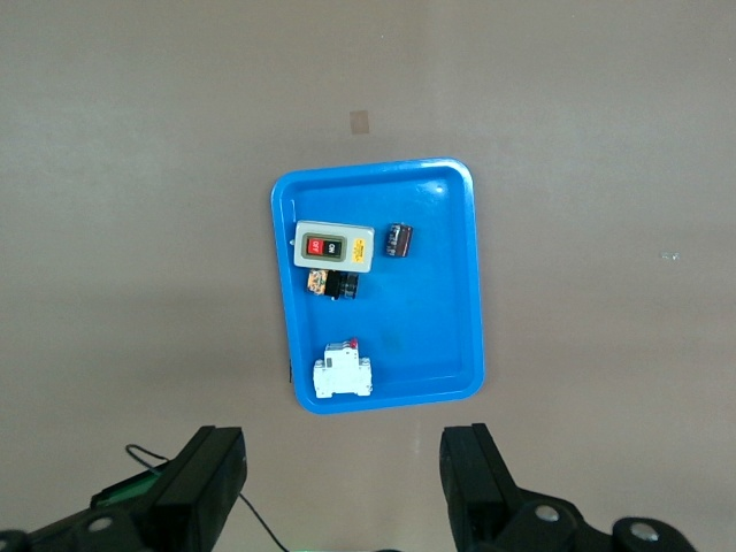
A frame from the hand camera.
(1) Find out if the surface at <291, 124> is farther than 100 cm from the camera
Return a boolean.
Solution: false
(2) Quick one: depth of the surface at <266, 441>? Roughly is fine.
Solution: 65 cm
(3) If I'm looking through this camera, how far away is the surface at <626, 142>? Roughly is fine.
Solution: 60 cm
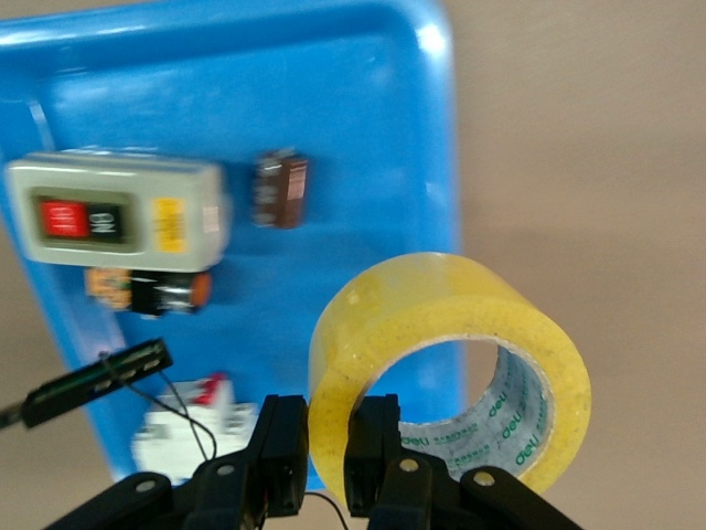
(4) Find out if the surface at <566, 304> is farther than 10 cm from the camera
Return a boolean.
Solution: true
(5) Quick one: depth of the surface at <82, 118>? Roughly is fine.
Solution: 25 cm
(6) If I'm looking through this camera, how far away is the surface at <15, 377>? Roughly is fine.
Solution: 32 cm
